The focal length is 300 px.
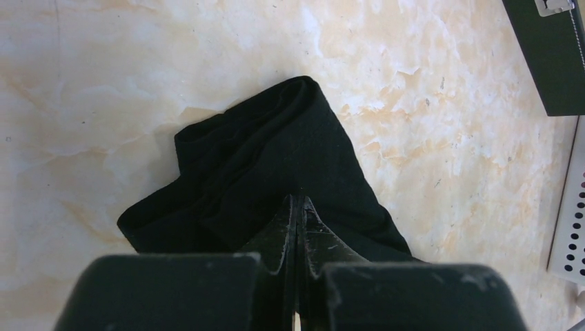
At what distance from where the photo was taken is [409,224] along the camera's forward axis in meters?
0.234

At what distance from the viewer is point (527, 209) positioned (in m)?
0.367

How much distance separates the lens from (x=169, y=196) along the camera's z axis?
0.417ft

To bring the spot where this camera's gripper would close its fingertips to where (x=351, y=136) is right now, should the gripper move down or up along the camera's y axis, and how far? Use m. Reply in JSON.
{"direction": "up", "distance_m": 0.038}

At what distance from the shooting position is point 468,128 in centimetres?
27.1

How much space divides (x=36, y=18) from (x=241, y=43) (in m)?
0.076

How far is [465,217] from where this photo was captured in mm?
283

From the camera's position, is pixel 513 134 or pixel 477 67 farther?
pixel 513 134

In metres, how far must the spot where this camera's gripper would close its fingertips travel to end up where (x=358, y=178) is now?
0.050

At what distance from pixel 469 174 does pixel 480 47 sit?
118 mm

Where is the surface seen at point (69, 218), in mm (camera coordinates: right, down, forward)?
(-87, 20, 113)

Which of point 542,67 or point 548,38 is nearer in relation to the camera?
point 548,38

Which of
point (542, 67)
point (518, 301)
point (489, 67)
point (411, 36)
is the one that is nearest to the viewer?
point (411, 36)

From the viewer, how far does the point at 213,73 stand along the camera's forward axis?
0.139m

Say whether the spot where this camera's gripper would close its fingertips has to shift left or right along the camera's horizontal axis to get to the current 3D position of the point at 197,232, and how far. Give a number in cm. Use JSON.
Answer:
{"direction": "left", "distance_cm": 4.4}

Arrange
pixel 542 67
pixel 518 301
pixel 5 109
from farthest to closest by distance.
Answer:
1. pixel 518 301
2. pixel 542 67
3. pixel 5 109

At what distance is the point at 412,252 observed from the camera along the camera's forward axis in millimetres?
239

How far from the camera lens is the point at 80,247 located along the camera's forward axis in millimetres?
116

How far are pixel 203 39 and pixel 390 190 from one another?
15.8 centimetres

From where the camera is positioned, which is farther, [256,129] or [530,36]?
[530,36]

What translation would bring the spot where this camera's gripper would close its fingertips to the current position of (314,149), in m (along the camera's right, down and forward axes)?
(0.009, -0.028, 0.009)

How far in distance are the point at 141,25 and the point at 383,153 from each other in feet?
0.524

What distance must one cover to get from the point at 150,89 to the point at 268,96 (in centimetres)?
5.3

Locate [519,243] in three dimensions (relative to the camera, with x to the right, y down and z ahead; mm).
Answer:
(274, 96, 364)

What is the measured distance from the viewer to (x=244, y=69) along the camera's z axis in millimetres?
147

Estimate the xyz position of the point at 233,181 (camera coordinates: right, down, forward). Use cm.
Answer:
(-2.9, 0.7, 13.6)

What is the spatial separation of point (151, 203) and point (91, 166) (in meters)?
0.026
